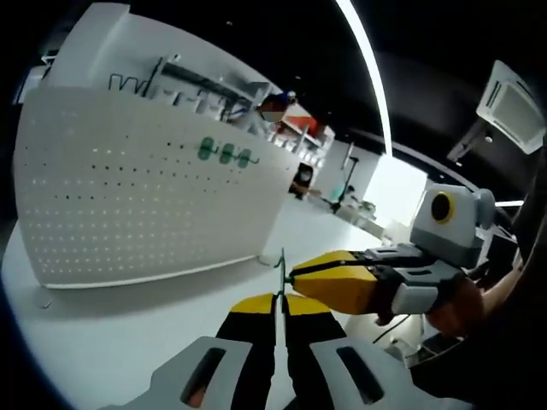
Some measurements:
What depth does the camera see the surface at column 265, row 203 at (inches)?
21
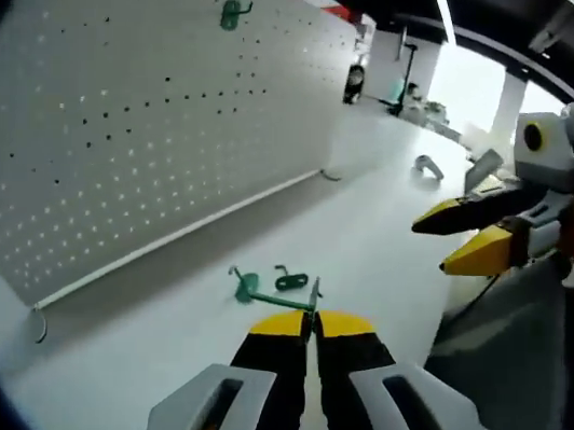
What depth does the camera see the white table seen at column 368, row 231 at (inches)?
16
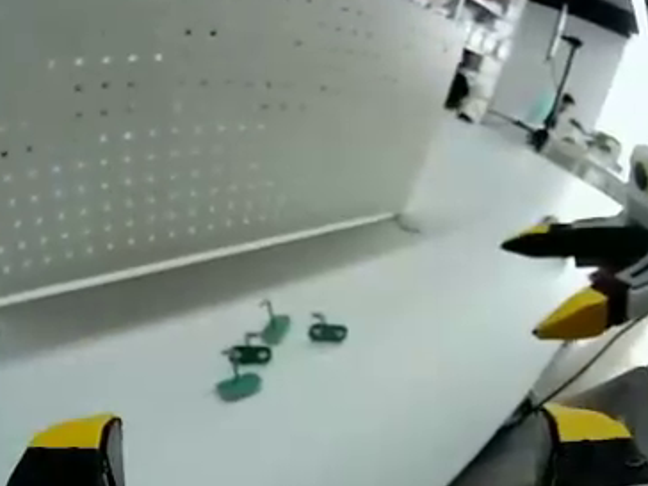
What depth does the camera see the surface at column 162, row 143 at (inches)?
14
